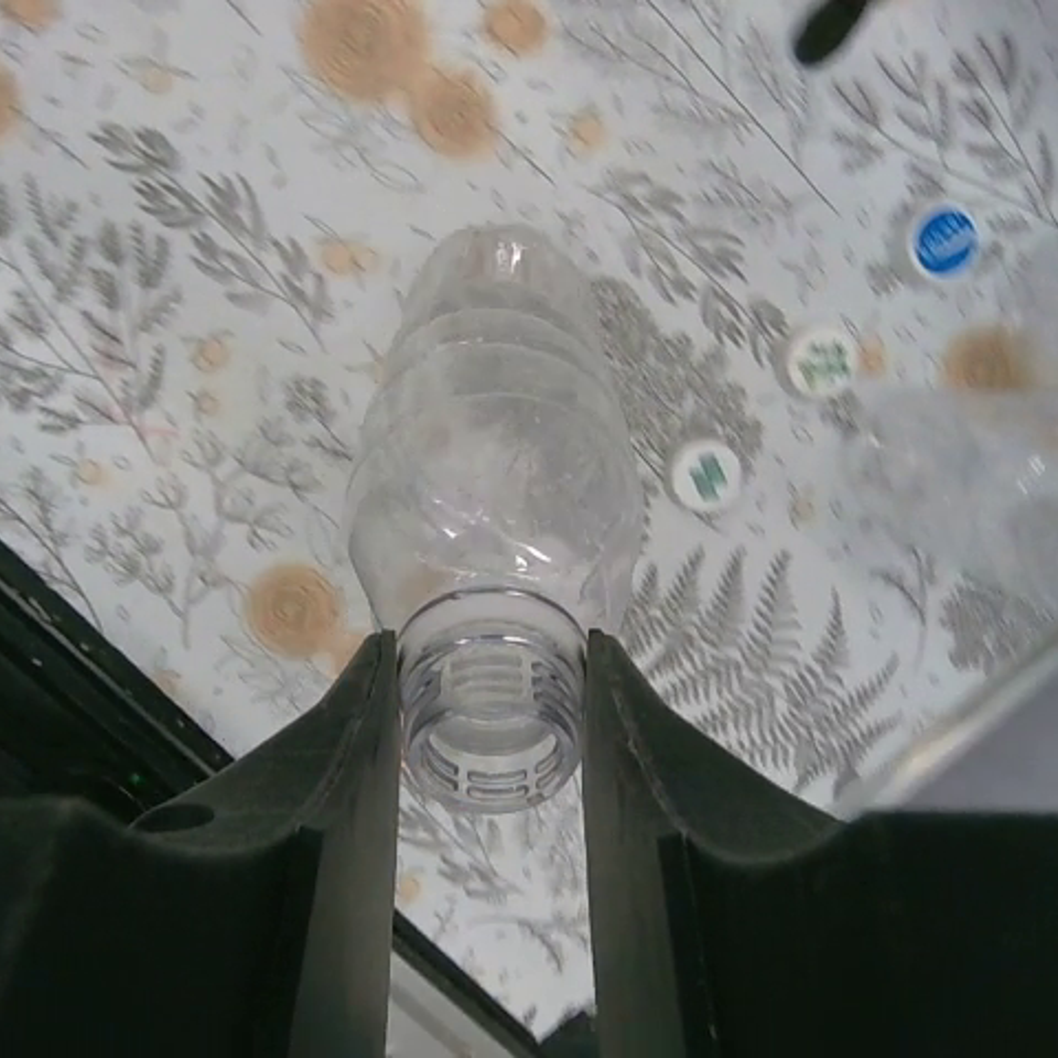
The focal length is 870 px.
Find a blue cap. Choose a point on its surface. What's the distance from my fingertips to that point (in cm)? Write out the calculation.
Where the fingertips would meet: pixel (499, 650), depth ~ 14.9 cm
Blue cap: pixel (944, 241), depth ~ 33.0 cm
Forward = object depth - fingertip depth = 33.0 - 14.9 = 18.1 cm
Right of the fingertips ~ 16.9 cm
Down from the fingertips ~ -13.3 cm
Straight-line distance = sqrt(forward**2 + right**2 + down**2) = sqrt(18.1**2 + 16.9**2 + (-13.3)**2) = 28.1 cm
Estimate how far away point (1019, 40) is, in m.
0.330
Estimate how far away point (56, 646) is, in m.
0.355
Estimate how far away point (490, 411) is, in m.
0.158
